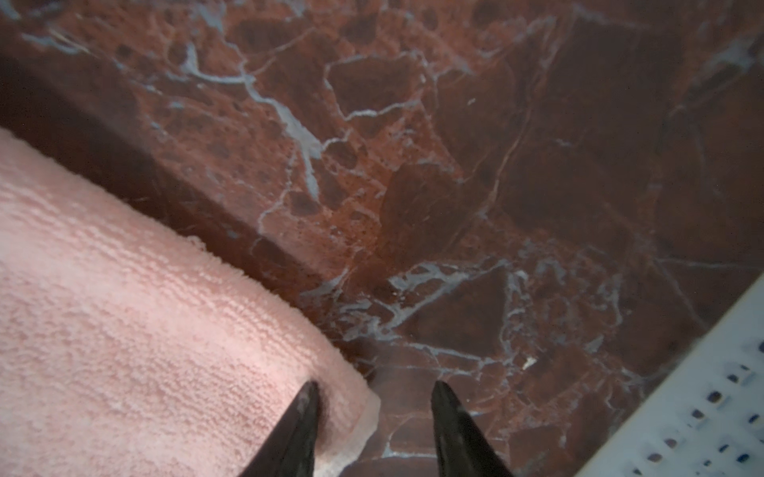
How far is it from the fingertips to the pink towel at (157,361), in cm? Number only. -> 7.6
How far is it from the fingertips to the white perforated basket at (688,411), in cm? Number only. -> 12.5
